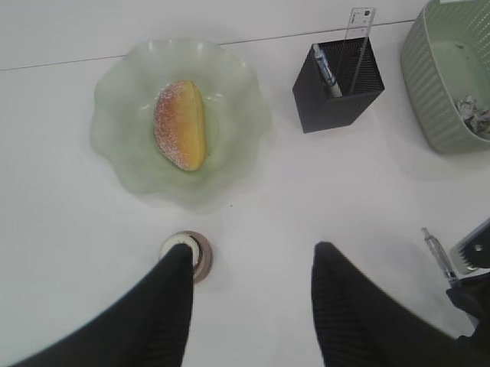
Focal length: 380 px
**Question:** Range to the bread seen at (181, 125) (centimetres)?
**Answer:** Close to 45.0 cm.

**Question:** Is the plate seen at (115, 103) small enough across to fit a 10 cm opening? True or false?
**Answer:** false

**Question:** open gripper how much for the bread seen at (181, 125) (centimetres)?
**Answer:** About 6.3 cm, judging by the image.

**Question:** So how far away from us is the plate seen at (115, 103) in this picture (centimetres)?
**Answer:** The depth is 47.8 cm.

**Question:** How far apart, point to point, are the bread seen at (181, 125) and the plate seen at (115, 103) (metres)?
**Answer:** My estimate is 0.097 m.

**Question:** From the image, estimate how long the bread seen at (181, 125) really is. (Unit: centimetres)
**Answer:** Probably 11.0 cm.

